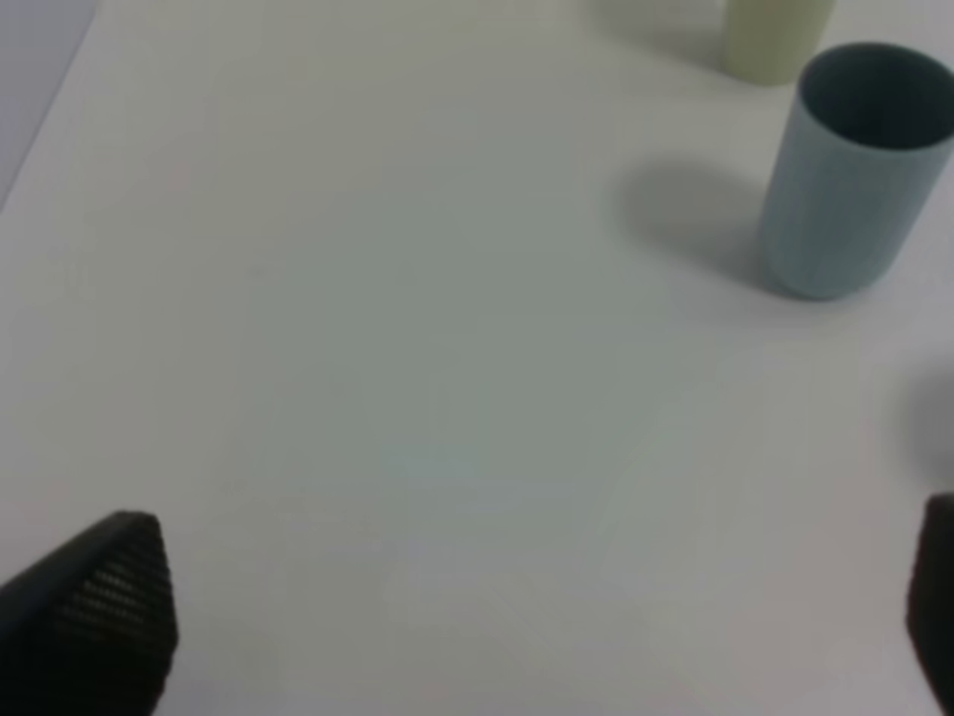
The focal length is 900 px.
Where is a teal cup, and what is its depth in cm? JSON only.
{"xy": [869, 133], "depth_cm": 43.4}
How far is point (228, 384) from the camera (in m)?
0.43
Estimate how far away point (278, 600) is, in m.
0.36
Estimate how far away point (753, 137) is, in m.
0.52
